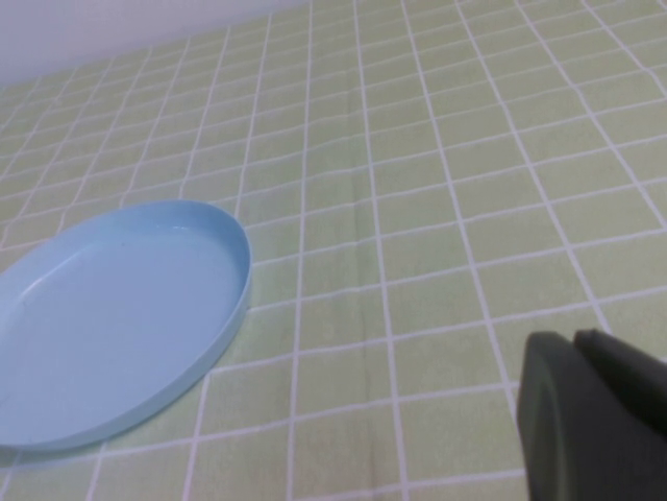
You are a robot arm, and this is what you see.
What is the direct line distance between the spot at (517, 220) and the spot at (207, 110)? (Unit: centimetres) Around 33.7 cm.
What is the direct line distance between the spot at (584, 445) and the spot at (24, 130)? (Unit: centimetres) Around 71.9 cm.
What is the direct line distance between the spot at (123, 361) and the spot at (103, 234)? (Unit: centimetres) Around 12.6 cm.
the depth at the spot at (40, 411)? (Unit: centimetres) Looks like 33.8 cm.
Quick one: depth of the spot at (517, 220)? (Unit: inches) 14.0 in from the camera.
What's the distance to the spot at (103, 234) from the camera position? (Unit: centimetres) Approximately 44.2 cm.
